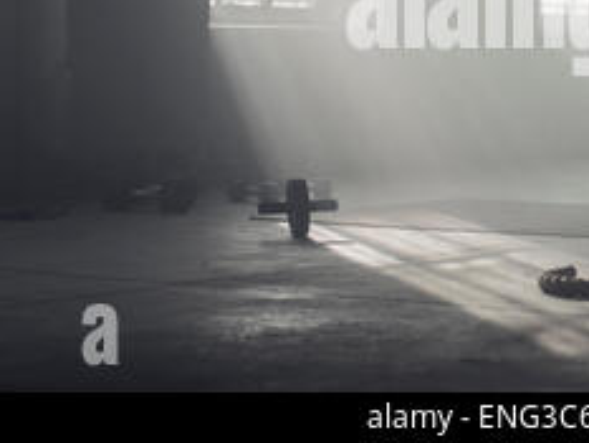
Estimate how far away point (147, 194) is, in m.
7.004
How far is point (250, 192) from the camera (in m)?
7.469
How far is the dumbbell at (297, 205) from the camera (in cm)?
581.2
